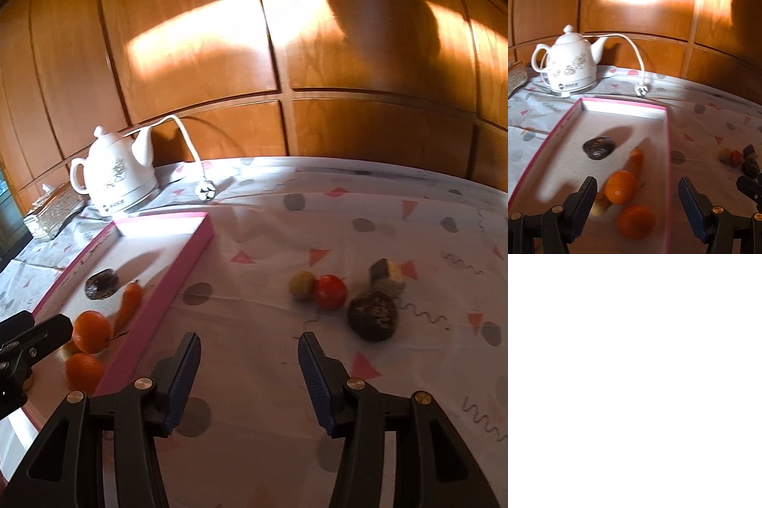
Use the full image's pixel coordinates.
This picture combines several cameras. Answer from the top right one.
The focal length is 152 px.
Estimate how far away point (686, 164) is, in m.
0.236
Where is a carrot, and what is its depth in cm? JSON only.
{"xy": [637, 161], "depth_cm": 21.2}
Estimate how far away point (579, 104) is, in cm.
30.3
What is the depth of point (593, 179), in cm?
11.0
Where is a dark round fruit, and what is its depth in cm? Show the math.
Pixel: (599, 148)
Edge pixels: (586, 154), (613, 140)
Size in the image = √((613 - 586)² + (154 - 140)²) = 30 px
Real size ≈ 4.4 cm
Distance = focal length × real size / size in the image = 152 × 4.4 / 30 = 22.3 cm
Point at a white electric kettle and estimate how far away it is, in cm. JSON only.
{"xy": [569, 64], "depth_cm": 32.4}
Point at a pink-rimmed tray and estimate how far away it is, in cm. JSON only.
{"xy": [665, 139], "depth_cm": 24.3}
